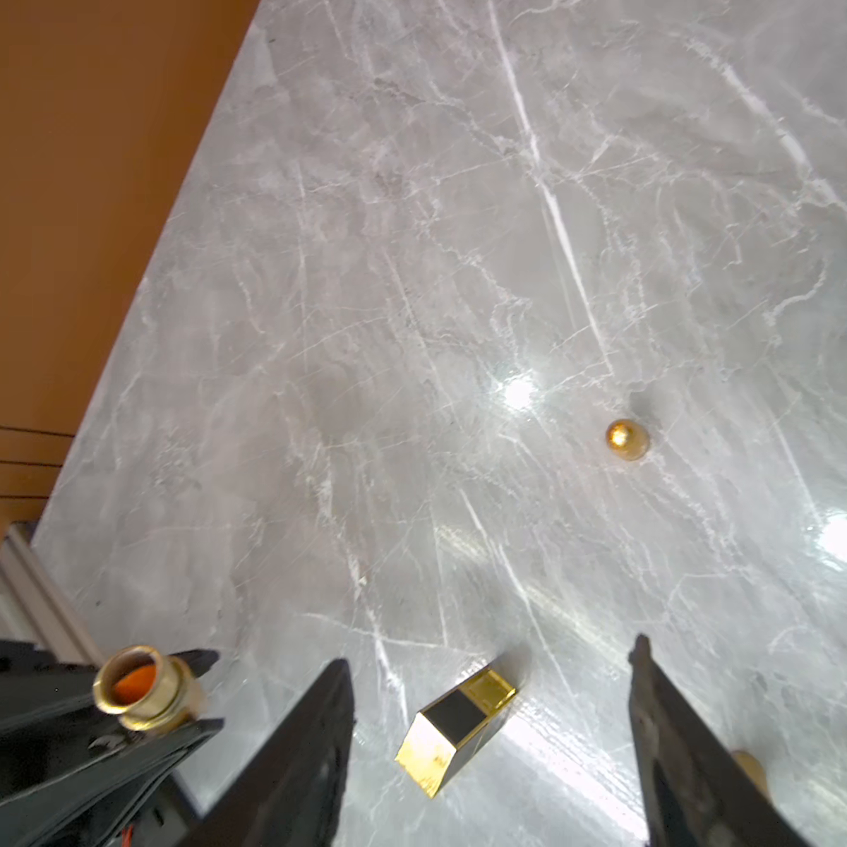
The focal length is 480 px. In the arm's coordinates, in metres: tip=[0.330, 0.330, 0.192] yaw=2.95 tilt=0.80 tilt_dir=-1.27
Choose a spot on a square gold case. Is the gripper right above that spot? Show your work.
Square gold case: pixel (460, 733)
Going straight down, the gripper lands at: (639, 589)
Error right in the image: about -0.070 m
Error up in the image: about -0.053 m
Image right, in the arm's axes = (cos(yaw), sin(yaw)) = (cos(2.95), sin(2.95)) = (-0.982, 0.190)
Image up, in the arm's axes = (-sin(yaw), cos(yaw)) = (-0.190, -0.982)
Move = error right * image right + error up * image up = -0.070 * (-0.982, 0.190) + (-0.053) * (-0.190, -0.982) = (0.079, 0.039) m
Goal = tip + move = (0.330, 0.330) + (0.079, 0.039) = (0.409, 0.369) m
Distance to move = sqrt(0.079^2 + 0.039^2) = 0.088 m
Lined up (within 0.02 m)? 0.088 >= 0.02, so no
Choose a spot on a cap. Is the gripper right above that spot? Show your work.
Cap: pixel (625, 437)
Going straight down, the gripper lands at: (639, 589)
Error right in the image: about 0.003 m
Error up in the image: about 0.069 m
Image right, in the arm's axes = (cos(yaw), sin(yaw)) = (cos(2.95), sin(2.95)) = (-0.982, 0.190)
Image up, in the arm's axes = (-sin(yaw), cos(yaw)) = (-0.190, -0.982)
Move = error right * image right + error up * image up = 0.003 * (-0.982, 0.190) + 0.069 * (-0.190, -0.982) = (-0.016, -0.067) m
Goal = tip + move = (0.330, 0.330) + (-0.016, -0.067) = (0.314, 0.263) m
Distance to move = sqrt((-0.016)^2 + (-0.067)^2) = 0.069 m
Lined up (within 0.02 m)? 0.069 >= 0.02, so no
